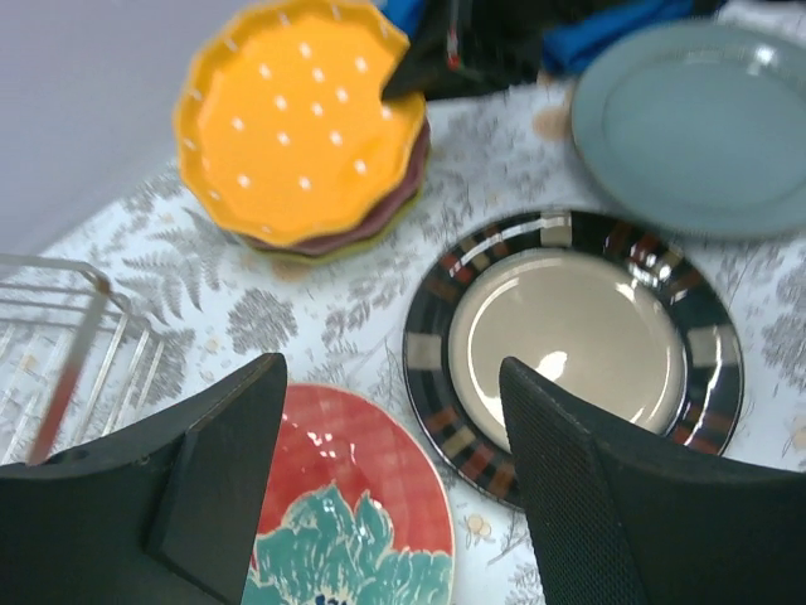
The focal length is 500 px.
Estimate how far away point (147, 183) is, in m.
0.485
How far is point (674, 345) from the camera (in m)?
0.339
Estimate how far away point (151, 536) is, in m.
0.071
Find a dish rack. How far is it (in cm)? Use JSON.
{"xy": [79, 358], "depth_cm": 29.3}
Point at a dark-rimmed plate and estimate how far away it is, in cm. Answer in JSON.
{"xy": [703, 422], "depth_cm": 31.0}
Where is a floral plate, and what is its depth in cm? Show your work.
Position in the image: (292, 145)
Endpoints: (178, 149), (378, 97)
Apparent size = √((378 − 178)² + (149 − 97)²) = 207 px
Actual size ≈ 15.8 cm
Distance from the camera = focal length × actual size / apparent size = 500 × 15.8 / 207 = 38.2 cm
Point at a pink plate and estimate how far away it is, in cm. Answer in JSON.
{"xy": [317, 246], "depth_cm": 37.5}
